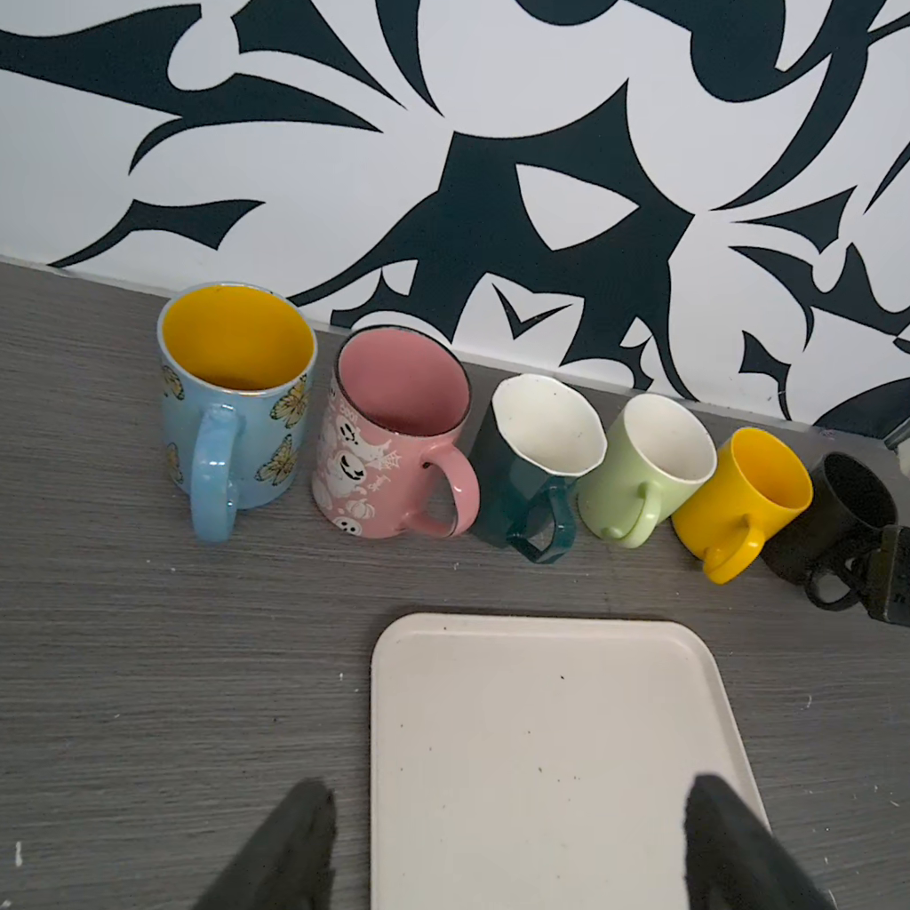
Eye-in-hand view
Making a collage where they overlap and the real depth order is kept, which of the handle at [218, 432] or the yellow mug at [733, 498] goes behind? the yellow mug
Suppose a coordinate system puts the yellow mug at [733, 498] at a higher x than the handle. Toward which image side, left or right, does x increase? right
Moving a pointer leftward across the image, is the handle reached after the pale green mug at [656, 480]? yes
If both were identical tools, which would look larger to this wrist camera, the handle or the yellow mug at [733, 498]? the handle
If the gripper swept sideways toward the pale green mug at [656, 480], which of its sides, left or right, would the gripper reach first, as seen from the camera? left
